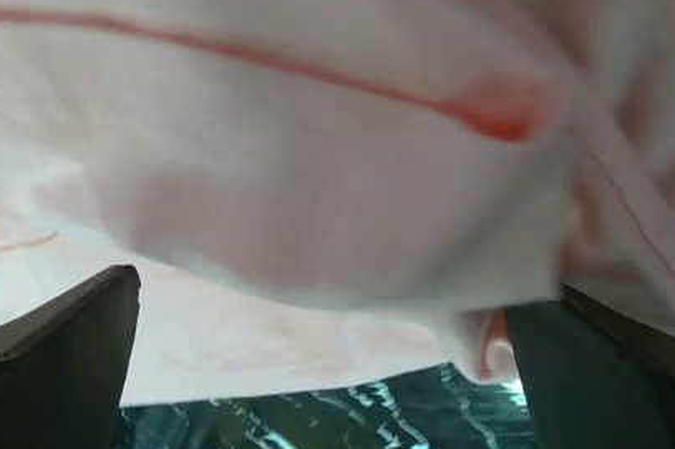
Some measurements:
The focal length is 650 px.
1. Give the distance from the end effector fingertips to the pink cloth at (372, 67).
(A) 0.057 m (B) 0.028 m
(A)
